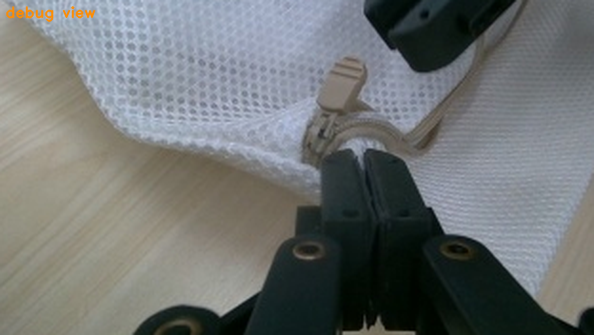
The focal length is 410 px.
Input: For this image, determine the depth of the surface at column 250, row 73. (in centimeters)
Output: 17.8 cm
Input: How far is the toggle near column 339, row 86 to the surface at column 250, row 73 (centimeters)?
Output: 5.5 cm
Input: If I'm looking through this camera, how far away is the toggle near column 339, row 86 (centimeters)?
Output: 13.6 cm
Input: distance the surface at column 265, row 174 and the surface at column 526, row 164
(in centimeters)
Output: 12.5 cm
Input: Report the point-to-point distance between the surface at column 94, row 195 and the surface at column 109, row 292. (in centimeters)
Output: 4.2 cm
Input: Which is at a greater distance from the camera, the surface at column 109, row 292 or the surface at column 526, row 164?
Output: The surface at column 526, row 164
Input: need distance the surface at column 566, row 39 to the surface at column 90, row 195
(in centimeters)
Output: 26.2 cm
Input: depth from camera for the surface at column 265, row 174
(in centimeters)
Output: 14.7 cm
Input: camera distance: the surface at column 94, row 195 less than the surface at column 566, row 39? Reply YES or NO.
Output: YES
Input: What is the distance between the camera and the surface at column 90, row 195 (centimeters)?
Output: 17.5 cm
